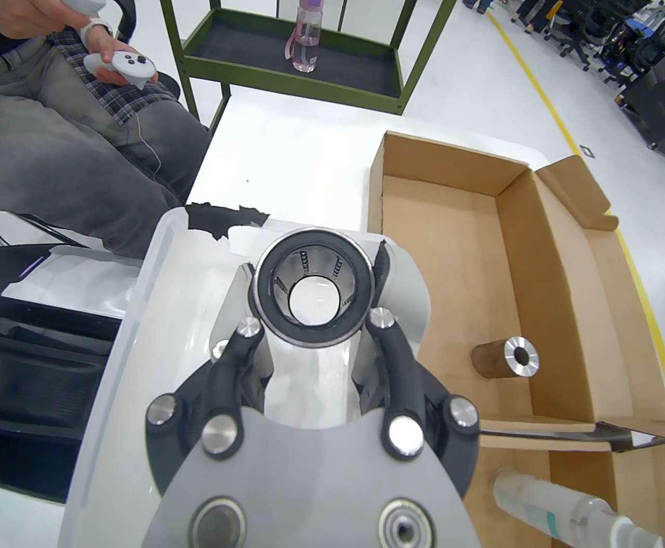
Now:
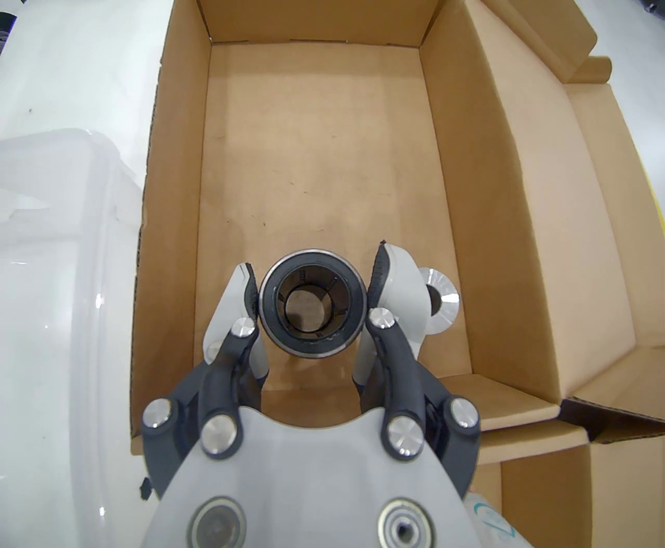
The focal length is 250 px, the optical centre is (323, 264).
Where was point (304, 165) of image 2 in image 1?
[429, 260]
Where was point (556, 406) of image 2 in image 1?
[592, 424]
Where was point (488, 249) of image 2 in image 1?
[546, 332]
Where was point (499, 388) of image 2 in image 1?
[556, 419]
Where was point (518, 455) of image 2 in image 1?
[574, 449]
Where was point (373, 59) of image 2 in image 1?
[468, 200]
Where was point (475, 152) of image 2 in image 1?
[537, 273]
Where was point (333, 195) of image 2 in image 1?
[446, 282]
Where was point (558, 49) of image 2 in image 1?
[583, 208]
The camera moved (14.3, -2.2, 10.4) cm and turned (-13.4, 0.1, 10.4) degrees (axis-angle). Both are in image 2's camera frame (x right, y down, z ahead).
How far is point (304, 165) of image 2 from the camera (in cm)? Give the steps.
Same point in image 1: (429, 260)
Lens distortion: small
Without the rotation = (429, 260) rotated by (13.4, -0.1, -10.4) degrees = (425, 180)
Disparity in x = 425 - 304 = 121 px
Pixels from centre = 425 - 323 = 102 px
Depth = (focal length * move right - pixels from centre * move ahead) / disparity = (250 * 14.3 - 102 * 10.4) / 121 = (3575 - 1060.8) / 121 = 2514.2 / 121 = 20.8 cm
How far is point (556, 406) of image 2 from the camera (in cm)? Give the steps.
Same point in image 1: (592, 424)
Lens distortion: too large to triangulate
Depth by eye: about 11.6 cm
